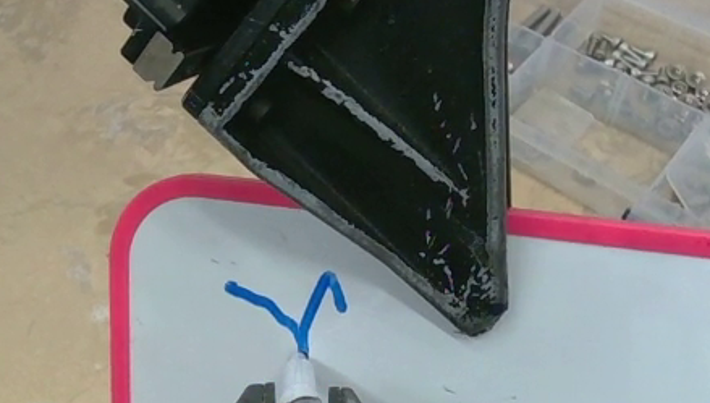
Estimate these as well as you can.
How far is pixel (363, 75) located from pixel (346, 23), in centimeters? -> roughly 1.1 centimetres
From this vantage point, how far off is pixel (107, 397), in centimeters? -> roughly 37.3 centimetres
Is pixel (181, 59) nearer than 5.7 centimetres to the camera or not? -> no
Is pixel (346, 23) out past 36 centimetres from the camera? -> no
